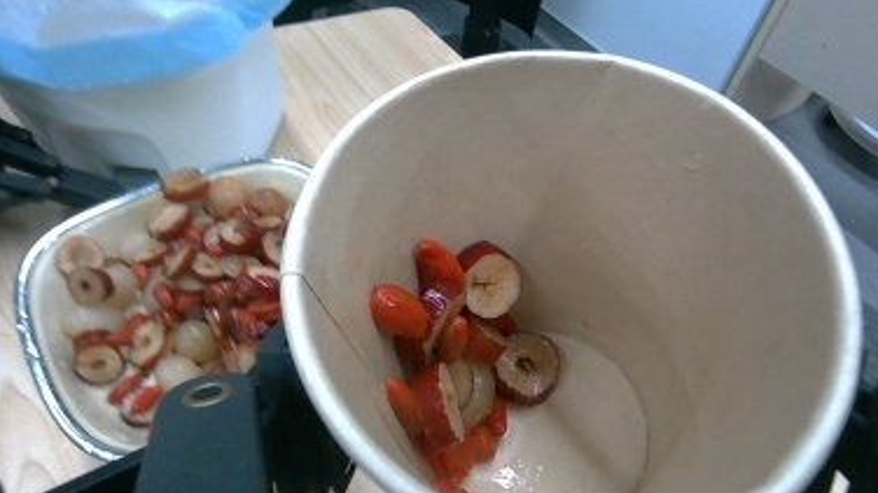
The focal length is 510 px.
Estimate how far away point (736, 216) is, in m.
0.09
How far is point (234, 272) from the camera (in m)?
0.21
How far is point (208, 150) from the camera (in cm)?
38.7
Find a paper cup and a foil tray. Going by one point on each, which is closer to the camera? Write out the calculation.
Paper cup: at (699, 246), depth ≈ 10.2 cm
Foil tray: at (33, 337), depth ≈ 19.7 cm
Compare the depths: 10.2 < 19.7
Answer: paper cup
